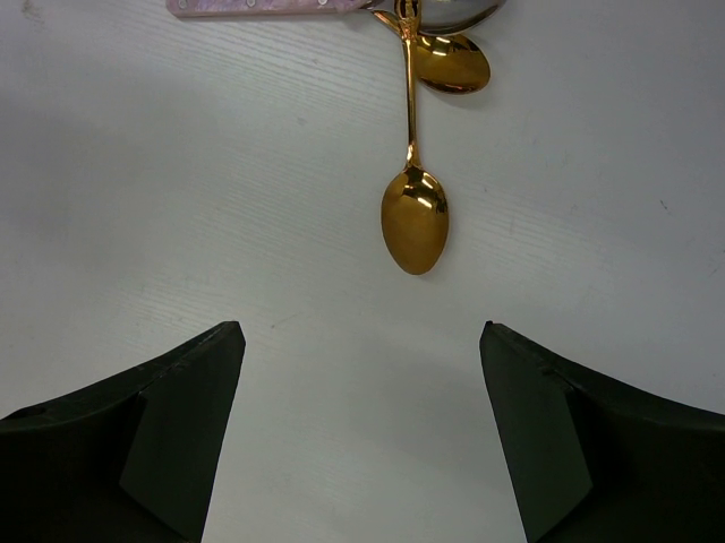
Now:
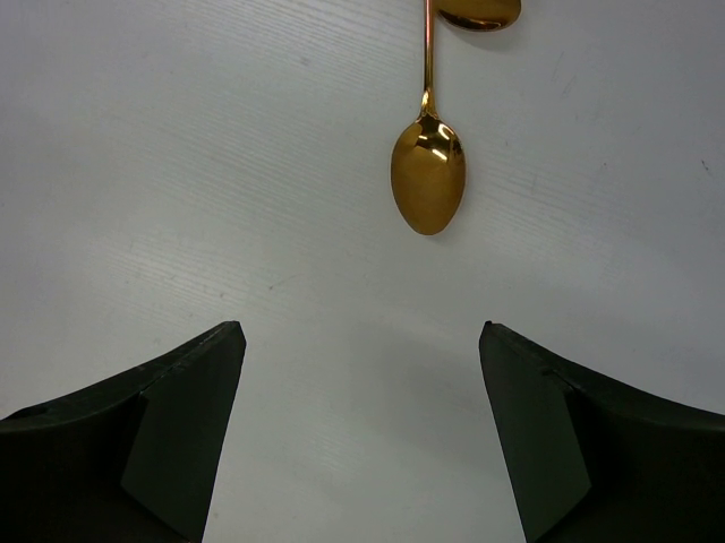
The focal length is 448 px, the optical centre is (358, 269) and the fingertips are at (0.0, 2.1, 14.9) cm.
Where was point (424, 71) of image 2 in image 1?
[408, 128]
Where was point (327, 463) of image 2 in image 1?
[330, 492]
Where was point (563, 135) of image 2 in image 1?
[535, 181]
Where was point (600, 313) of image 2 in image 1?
[581, 339]
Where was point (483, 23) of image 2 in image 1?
[457, 87]
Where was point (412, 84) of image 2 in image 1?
[397, 139]
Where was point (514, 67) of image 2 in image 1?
[488, 123]
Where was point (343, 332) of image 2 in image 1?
[342, 365]
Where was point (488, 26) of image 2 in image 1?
[462, 90]
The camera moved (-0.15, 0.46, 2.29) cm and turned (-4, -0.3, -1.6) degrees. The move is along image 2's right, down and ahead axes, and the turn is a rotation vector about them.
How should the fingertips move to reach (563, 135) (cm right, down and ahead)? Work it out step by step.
Same point in image 1: (535, 181)
Lens distortion: small
Corrected for the turn = (535, 181) rotated by (4, 0.3, 1.6) degrees = (543, 153)
Disparity in x = 543 − 563 = -20 px
Pixels from centre = 543 − 358 = 185 px
Depth = (focal length × move right − pixels from centre × move ahead) ÷ disparity = (448 × (-0.15) − 185 × 2.29) ÷ (-20) = (-67.2 − 423.65) ÷ (-20) = -490.85 ÷ (-20) = 24.5 cm
Right of the camera ≈ 11.4 cm
Down from the camera ≈ -7.5 cm
From the fingertips = (right, down, depth) − fingertips = (11.4, -7.5, 24.5) − (0.0, 2.1, 14.9) = (11.4, -9.6, 9.6) cm
Is that point where the fingertips would close? no
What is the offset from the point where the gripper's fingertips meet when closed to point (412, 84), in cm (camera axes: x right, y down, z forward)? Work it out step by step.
Same point in image 1: (397, 139)
Lens distortion: small, but the parallax is too slight for a reliable depth
Depth by eye ≈ 25.5 cm
Right of the camera = (x − centre x) × depth ÷ focal length = (412 − 358) × 25.5 ÷ 448 = 3.1 cm
Down from the camera = (y − centre y) × depth ÷ focal length = (84 − 269) × 25.5 ÷ 448 = -10.5 cm
From the fingertips = (right, down, depth) − fingertips = (3.1, -10.5, 25.5) − (0.0, 2.1, 14.9) = (3.1, -12.6, 10.6) cm
Is that point where the fingertips would close? no
